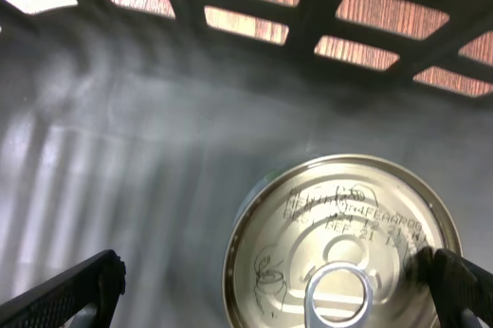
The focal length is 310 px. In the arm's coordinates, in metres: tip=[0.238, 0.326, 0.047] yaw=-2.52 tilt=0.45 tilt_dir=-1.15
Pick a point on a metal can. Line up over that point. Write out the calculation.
Metal can: pixel (348, 209)
Where the gripper would land: (273, 266)
Error right in the image: about 0.022 m
Error up in the image: about 0.017 m
Image right, in the arm's axes = (cos(yaw), sin(yaw)) = (cos(-2.52), sin(-2.52)) = (-0.813, -0.582)
Image up, in the arm's axes = (-sin(yaw), cos(yaw)) = (0.582, -0.813)
Move = error right * image right + error up * image up = 0.022 * (-0.813, -0.582) + 0.017 * (0.582, -0.813) = (-0.008, -0.027) m
Goal = tip + move = (0.238, 0.326) + (-0.008, -0.027) = (0.230, 0.299) m
Distance to move = sqrt((-0.008)^2 + (-0.027)^2) = 0.028 m
Lined up to begin with (within 0.02 m)? 0.028 >= 0.02, so no
